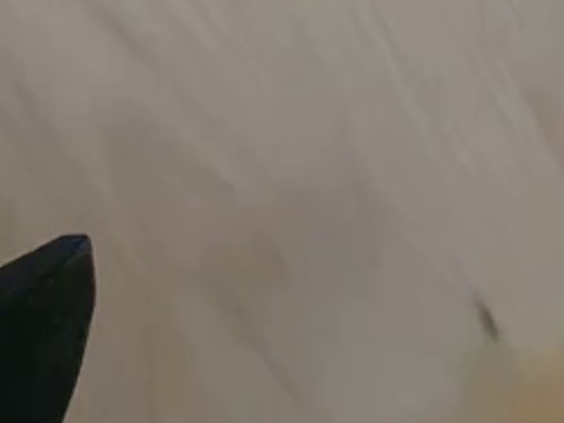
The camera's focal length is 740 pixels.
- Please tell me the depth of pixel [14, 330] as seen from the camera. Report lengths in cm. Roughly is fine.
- 8 centimetres
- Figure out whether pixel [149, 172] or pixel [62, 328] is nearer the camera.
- Pixel [62, 328]
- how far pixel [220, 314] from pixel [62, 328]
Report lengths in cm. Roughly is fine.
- 6 centimetres
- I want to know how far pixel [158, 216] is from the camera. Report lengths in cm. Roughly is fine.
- 15 centimetres
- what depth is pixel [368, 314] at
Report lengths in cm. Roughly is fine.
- 16 centimetres
